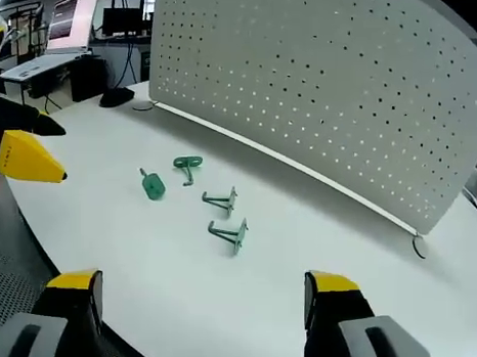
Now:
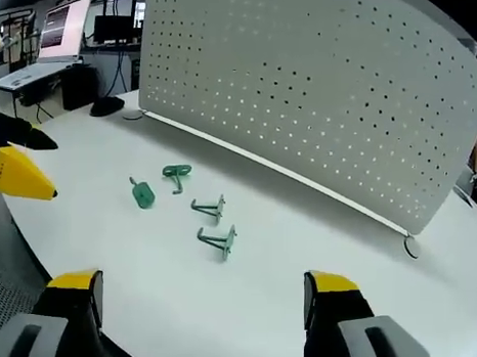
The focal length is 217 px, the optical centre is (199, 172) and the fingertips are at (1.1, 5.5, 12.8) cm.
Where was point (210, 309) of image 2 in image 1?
[219, 303]
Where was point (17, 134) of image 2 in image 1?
[25, 120]
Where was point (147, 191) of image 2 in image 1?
[158, 183]
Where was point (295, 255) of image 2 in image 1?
[304, 250]
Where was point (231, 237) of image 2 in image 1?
[243, 230]
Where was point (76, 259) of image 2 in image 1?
[83, 250]
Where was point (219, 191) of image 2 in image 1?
[231, 184]
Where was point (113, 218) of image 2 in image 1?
[122, 209]
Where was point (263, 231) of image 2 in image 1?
[274, 225]
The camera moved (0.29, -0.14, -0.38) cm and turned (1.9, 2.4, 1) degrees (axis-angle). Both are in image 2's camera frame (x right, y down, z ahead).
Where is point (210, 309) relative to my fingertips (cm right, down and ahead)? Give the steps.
Same point in image 1: (219, 303)
Lens distortion: too large to triangulate
Depth by eye ≈ 17.9 cm
Right of the camera ≈ 1.0 cm
Down from the camera ≈ 13.3 cm
Offset = (right, down, depth) − fingertips = (1.0, 13.3, 17.9) − (1.1, 5.5, 12.8) = (-0.1, 7.8, 5.1) cm
Between the fingers? no
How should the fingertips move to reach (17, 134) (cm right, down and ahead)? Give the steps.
Same point in image 1: (25, 120)
Lens distortion: too large to triangulate
Depth by eye ≈ 17.4 cm
Right of the camera ≈ -20.2 cm
Down from the camera ≈ -4.2 cm
Offset = (right, down, depth) − fingertips = (-20.2, -4.2, 17.4) − (1.1, 5.5, 12.8) = (-21.3, -9.7, 4.6) cm
Between the fingers? no
